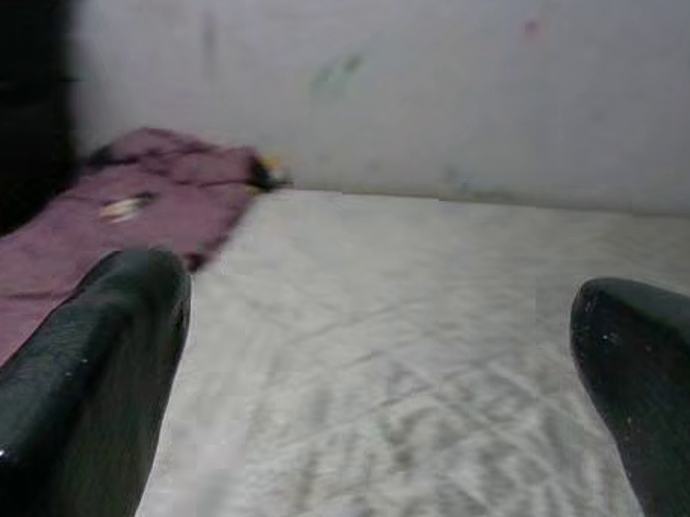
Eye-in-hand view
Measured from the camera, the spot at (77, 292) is 8.3 centimetres away.
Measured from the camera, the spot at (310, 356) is 85.8 centimetres away.
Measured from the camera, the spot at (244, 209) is 133.4 centimetres away.
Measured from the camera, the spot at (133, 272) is 8.8 centimetres away.
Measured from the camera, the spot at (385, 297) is 100.6 centimetres away.
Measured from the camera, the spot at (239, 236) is 122.2 centimetres away.
